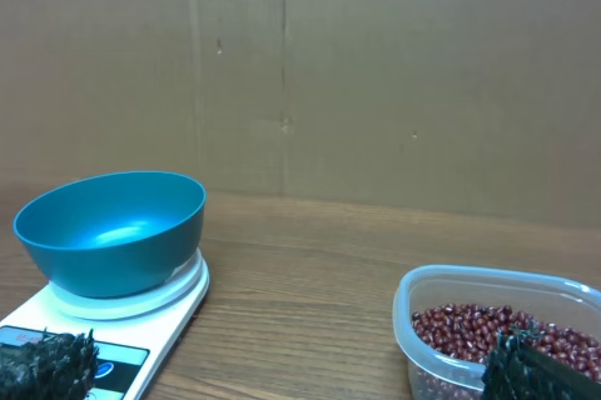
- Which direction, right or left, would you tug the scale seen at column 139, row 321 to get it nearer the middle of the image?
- Right.
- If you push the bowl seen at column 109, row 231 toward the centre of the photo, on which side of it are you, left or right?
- Left.
